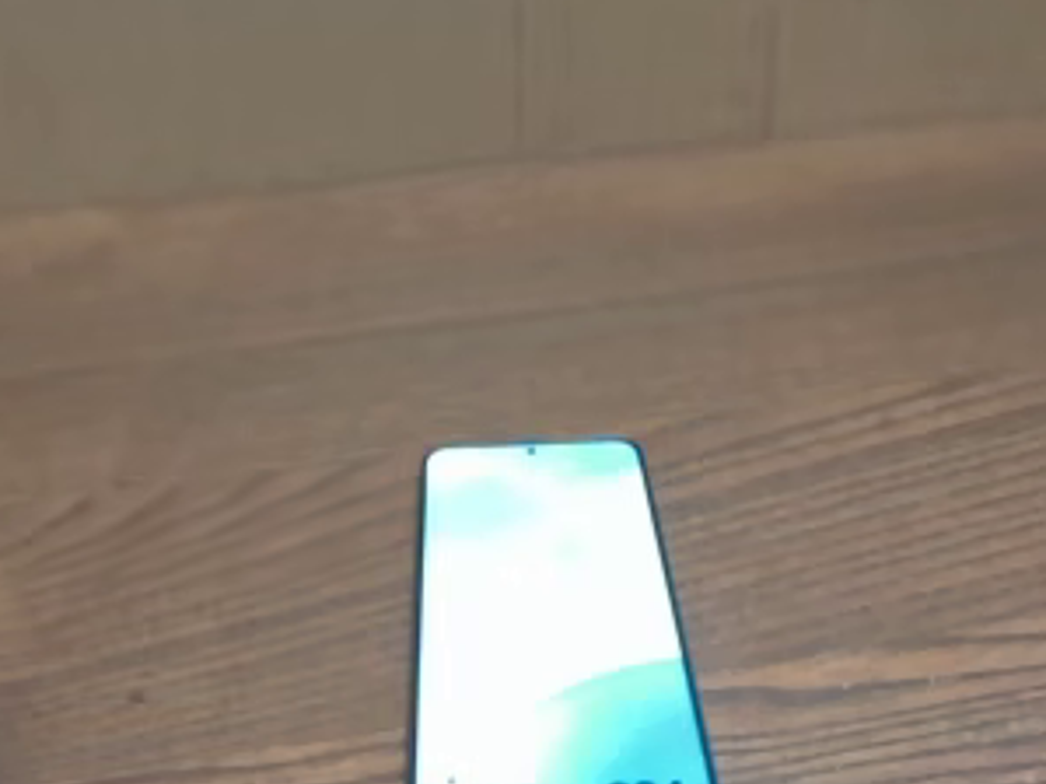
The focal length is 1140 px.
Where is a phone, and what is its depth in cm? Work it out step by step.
Position in the image: (561, 754)
Endpoints: (418, 658), (687, 658)
Apparent size = 687 − 418 = 269 px
Real size ≈ 7.4 cm
Distance = focal length × real size / apparent size = 1140 × 7.4 / 269 = 31.4 cm
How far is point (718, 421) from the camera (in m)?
0.421
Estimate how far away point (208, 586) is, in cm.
35.4
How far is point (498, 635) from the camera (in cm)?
32.1
